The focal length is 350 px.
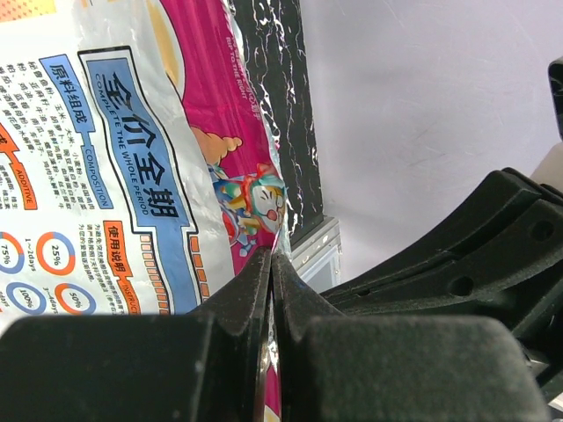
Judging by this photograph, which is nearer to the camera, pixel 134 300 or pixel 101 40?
pixel 101 40

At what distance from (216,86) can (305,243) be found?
592 mm

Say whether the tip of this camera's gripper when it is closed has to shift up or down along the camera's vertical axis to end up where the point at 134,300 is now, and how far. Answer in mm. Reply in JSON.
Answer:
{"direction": "down", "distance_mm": 27}

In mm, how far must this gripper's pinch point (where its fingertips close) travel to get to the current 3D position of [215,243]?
25

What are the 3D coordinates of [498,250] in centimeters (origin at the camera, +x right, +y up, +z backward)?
(8.2, -1.3, -12.6)

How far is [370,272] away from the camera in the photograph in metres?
0.156

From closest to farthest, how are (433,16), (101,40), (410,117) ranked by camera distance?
(101,40)
(433,16)
(410,117)

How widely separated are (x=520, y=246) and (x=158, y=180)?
14.0cm

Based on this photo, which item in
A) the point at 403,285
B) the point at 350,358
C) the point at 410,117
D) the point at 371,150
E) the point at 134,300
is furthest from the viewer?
the point at 371,150

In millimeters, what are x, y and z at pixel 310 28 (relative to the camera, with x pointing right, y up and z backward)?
(62, 320, -591)

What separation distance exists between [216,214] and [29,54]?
0.096 metres

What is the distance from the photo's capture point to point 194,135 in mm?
131

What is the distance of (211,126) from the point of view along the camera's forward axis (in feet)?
0.418

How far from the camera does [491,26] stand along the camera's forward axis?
451 millimetres

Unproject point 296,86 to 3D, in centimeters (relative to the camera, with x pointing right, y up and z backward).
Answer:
(3.8, 22.2, -60.0)

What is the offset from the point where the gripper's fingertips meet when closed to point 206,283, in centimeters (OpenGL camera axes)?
(-3.0, -1.5, -1.2)

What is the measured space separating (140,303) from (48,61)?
11.8 cm

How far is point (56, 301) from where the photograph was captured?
19.5 cm

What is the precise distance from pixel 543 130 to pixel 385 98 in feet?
0.732

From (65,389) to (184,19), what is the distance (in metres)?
0.111

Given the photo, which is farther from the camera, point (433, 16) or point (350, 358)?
point (433, 16)

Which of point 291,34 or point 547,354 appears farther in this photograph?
point 291,34

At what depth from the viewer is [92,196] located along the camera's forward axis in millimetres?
162

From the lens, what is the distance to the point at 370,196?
2.180 ft

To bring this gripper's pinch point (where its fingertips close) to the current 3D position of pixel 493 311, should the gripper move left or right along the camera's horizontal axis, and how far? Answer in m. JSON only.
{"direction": "right", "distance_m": 0.088}

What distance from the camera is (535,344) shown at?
0.437 feet

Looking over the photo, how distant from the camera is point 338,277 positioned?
2.713 feet
